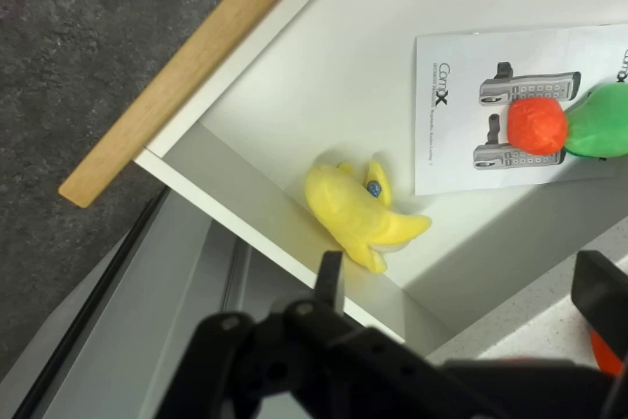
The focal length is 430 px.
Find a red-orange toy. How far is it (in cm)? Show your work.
Position in the image: (536, 120)
Opposite edges: (507, 126), (567, 126)
Apparent size = 567 − 507 = 60 px
Physical size ≈ 4.9 cm
Distance = focal length × physical size / apparent size = 430 × 4.9 / 60 = 35.1 cm
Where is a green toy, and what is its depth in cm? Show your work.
Position in the image: (616, 120)
Opposite edges: (613, 83), (613, 156)
Apparent size = 156 − 83 = 73 px
Physical size ≈ 6.5 cm
Distance = focal length × physical size / apparent size = 430 × 6.5 / 73 = 38.3 cm
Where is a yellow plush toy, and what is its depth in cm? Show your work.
Position in the image: (350, 205)
Opposite edges: (323, 165), (396, 245)
Apparent size = √((396 − 323)² + (245 − 165)²) = 108 px
Physical size ≈ 9.9 cm
Distance = focal length × physical size / apparent size = 430 × 9.9 / 108 = 39.4 cm
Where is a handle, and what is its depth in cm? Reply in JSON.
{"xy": [169, 93], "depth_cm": 23.9}
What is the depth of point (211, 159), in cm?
34.1
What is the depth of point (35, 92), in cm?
99.7
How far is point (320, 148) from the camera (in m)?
0.39
